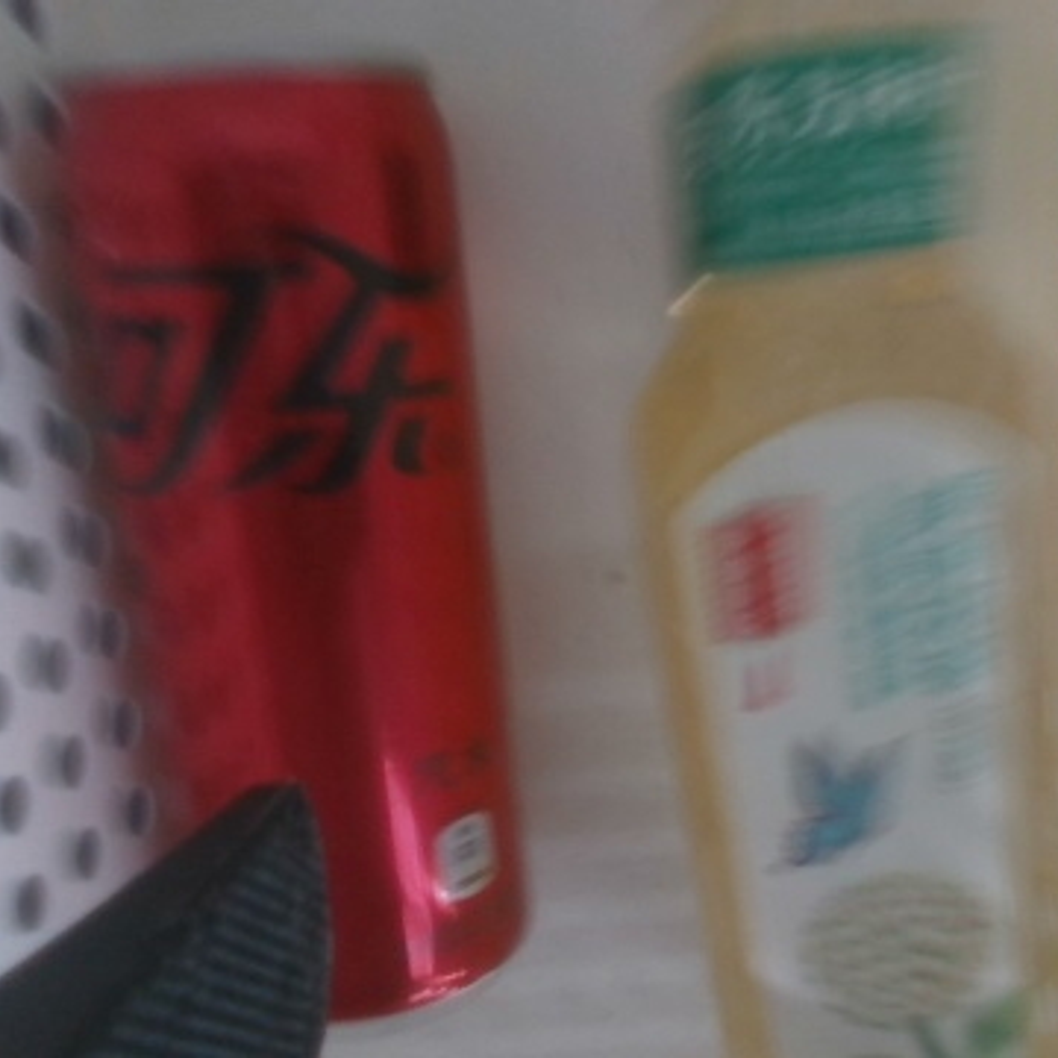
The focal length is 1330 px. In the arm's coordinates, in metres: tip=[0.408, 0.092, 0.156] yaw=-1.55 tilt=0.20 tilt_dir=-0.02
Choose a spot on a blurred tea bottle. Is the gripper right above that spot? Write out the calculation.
Blurred tea bottle: pixel (856, 562)
Where the gripper would land: (722, 651)
Error right in the image ≈ 0.019 m
Error up in the image ≈ 0.014 m
Image right, in the arm's axes = (cos(yaw), sin(yaw)) = (cos(-1.55), sin(-1.55)) = (0.021, -1.000)
Image up, in the arm's axes = (-sin(yaw), cos(yaw)) = (1.000, 0.021)
Move = error right * image right + error up * image up = 0.019 * (0.021, -1.000) + 0.014 * (1.000, 0.021) = (0.014, -0.019) m
Goal = tip + move = (0.408, 0.092) + (0.014, -0.019) = (0.422, 0.073) m
Length of the move = sqrt(0.014^2 + (-0.019)^2) = 0.024 m
Lined up (within 0.02 m)? 0.024 >= 0.02, so no
